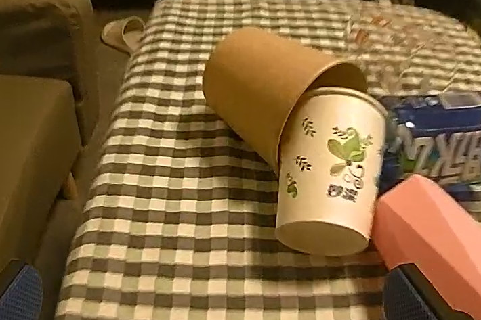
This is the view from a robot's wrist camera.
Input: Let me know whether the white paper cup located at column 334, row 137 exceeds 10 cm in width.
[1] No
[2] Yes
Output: 1
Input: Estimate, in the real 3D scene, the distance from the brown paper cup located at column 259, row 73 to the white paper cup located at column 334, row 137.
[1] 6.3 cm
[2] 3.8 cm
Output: 1
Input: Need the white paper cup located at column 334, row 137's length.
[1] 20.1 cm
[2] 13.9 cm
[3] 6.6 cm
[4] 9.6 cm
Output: 4
